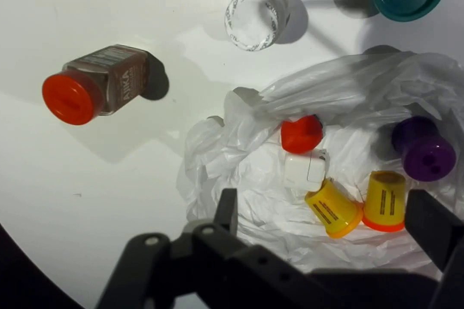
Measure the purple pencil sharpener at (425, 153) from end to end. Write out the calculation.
Actual span ≈ 6.7 cm
Edge pixels: (408, 119), (438, 179)
Apparent span = √((438 − 408)² + (179 − 119)²) = 67 px
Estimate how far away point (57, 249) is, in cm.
54.1
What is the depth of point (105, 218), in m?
0.480
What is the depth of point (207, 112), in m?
0.362
